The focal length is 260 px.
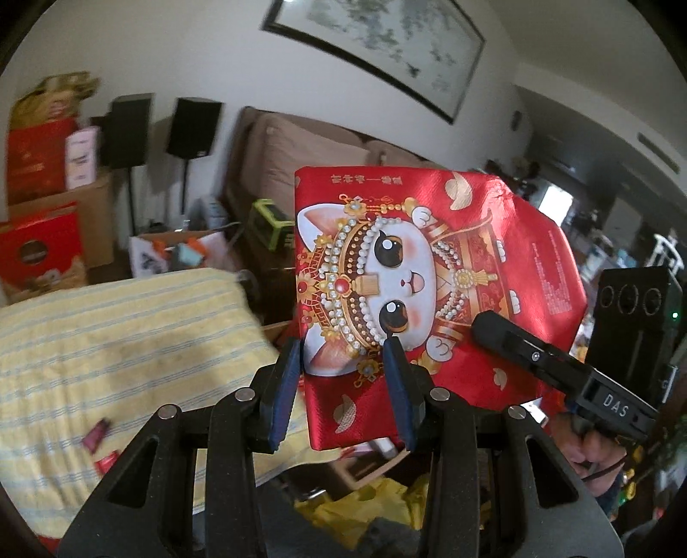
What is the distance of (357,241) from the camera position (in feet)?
0.426

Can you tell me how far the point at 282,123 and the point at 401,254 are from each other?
1022mm

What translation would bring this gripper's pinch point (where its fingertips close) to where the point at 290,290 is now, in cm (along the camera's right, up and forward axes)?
(-13.0, -0.1, 54.9)

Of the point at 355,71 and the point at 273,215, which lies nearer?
the point at 273,215

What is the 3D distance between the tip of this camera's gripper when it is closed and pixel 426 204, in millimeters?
89

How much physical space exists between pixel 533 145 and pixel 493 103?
2000 millimetres

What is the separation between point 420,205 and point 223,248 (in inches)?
33.82

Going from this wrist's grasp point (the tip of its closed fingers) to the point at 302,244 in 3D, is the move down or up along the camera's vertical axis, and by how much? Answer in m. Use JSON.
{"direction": "up", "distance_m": 0.051}

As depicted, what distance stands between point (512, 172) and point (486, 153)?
3.598 ft

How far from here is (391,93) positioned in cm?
134.2

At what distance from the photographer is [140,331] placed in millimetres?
334

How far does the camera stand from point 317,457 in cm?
30.8

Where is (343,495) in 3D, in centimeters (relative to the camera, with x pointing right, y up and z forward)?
(0.3, -35.2, 31.9)

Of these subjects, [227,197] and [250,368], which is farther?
[227,197]

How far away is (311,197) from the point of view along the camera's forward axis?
0.136 metres

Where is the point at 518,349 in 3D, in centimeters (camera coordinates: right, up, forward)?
(8.9, -3.7, 10.8)

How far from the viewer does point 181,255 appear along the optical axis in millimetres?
724

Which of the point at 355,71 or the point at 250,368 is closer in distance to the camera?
the point at 250,368

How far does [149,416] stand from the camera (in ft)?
0.788

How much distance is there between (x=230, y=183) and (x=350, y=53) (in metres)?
0.931

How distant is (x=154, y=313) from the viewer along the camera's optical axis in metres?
0.374

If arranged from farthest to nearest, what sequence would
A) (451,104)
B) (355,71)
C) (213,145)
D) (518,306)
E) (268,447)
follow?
(451,104), (355,71), (213,145), (518,306), (268,447)

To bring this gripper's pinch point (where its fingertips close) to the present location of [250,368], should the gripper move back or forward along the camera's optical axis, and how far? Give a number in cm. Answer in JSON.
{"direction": "forward", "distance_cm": 23.9}

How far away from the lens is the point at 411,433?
0.066 meters

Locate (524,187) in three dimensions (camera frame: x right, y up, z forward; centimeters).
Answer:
(250.2, 121.2, 284.9)

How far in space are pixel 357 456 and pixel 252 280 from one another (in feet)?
1.770

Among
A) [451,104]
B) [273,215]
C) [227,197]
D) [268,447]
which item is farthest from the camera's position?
[451,104]
